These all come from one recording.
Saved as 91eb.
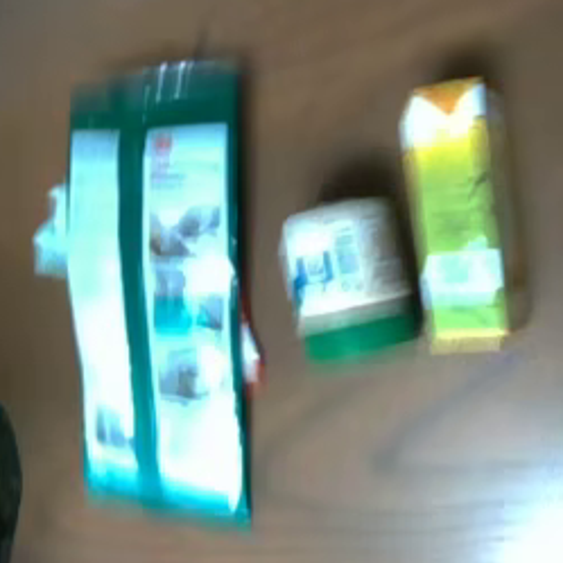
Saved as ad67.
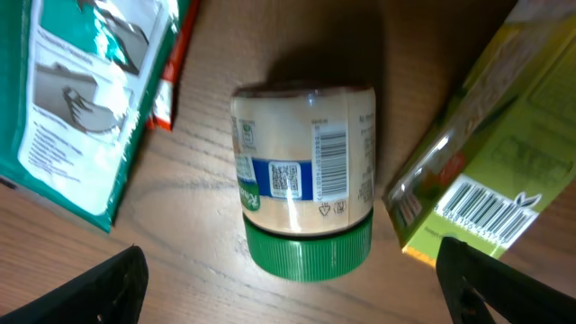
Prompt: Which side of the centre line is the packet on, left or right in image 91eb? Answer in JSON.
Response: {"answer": "left"}

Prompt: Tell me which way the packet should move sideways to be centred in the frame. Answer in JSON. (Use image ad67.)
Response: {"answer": "right"}

